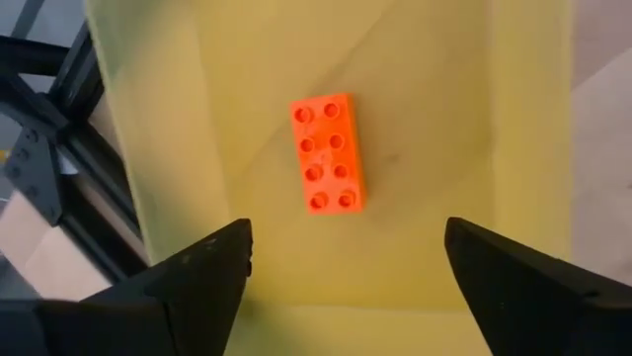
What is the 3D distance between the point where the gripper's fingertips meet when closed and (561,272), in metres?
0.059

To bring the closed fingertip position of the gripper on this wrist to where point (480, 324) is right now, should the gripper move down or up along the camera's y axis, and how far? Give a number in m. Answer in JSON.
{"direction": "down", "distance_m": 0.021}

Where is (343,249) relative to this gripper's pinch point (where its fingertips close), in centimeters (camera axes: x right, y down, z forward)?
(0.6, 2.5, 9.6)

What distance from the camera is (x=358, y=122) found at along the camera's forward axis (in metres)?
0.185

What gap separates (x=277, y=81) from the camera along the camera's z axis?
0.636 feet

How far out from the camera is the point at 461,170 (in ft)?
0.572

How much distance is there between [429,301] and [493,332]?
121 mm

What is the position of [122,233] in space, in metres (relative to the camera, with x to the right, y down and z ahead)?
(-0.159, 0.043, 0.258)

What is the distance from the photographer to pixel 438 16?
16.2 cm

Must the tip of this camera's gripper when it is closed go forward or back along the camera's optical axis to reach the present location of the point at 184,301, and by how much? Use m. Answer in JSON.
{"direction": "back", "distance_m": 0.044}

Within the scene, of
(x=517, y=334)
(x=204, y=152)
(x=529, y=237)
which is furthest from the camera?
(x=204, y=152)

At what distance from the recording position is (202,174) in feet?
0.693

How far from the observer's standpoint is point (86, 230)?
0.252 m

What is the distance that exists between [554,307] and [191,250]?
8.2cm

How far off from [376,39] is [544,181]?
4.54 inches

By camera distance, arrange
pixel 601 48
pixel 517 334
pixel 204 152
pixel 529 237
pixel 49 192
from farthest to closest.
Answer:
pixel 49 192
pixel 204 152
pixel 529 237
pixel 601 48
pixel 517 334

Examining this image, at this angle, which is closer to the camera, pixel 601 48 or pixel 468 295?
pixel 468 295

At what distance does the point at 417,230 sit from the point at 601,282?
0.127 meters

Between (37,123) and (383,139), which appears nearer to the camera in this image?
(383,139)

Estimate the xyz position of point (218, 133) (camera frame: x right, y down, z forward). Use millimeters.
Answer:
(-66, -31, 212)

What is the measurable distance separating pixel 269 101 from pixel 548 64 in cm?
14.9

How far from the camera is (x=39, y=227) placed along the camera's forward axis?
28.9cm

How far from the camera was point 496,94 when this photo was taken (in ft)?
0.531

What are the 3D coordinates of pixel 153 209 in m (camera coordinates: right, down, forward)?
(-0.095, 0.016, 0.183)

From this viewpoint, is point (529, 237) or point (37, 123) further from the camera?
point (37, 123)

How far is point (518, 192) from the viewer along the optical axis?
16.8 centimetres

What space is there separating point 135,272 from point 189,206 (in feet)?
0.325
